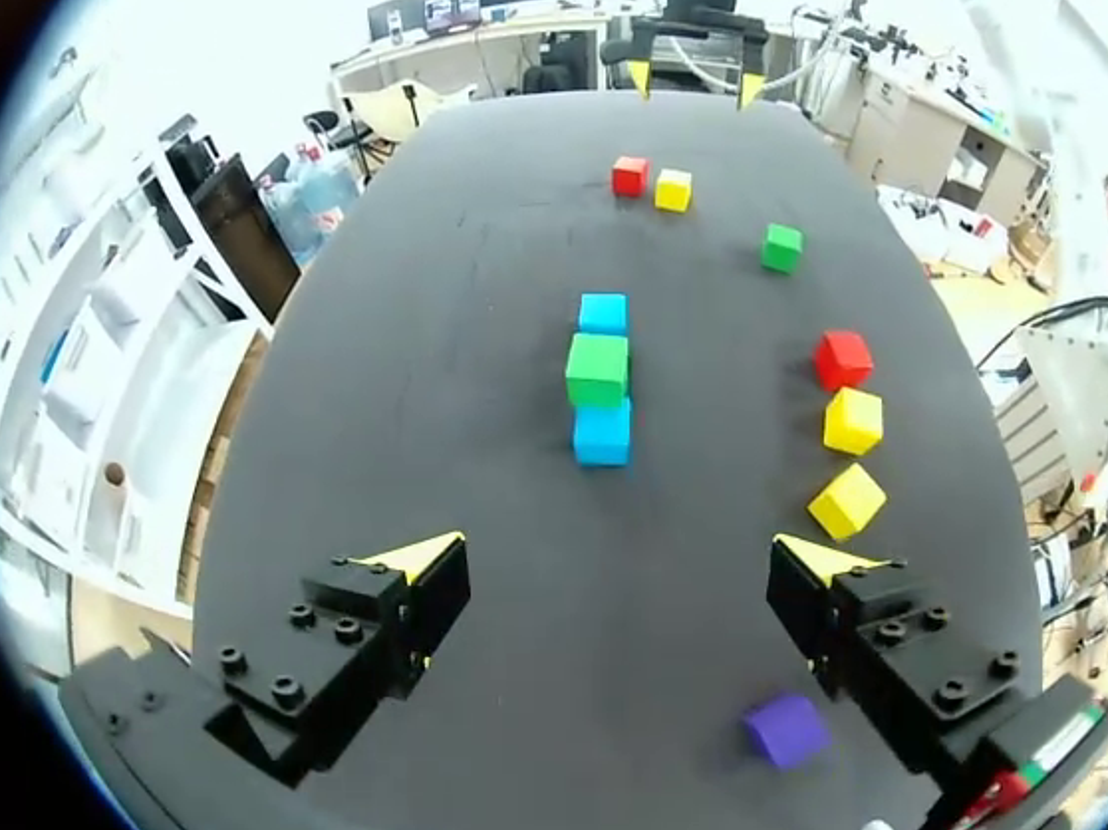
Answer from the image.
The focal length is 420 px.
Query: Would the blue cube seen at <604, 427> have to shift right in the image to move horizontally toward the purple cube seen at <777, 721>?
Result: yes
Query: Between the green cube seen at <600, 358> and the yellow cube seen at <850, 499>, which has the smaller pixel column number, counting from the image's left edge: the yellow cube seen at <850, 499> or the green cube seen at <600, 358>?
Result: the green cube
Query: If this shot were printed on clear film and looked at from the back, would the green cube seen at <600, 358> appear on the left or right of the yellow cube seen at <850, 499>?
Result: right
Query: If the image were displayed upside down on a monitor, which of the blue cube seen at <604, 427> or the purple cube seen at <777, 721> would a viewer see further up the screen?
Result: the purple cube
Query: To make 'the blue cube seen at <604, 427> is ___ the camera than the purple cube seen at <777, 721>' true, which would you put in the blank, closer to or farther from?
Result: farther from
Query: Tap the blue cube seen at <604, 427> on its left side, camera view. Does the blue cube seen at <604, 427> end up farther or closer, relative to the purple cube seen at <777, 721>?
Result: closer
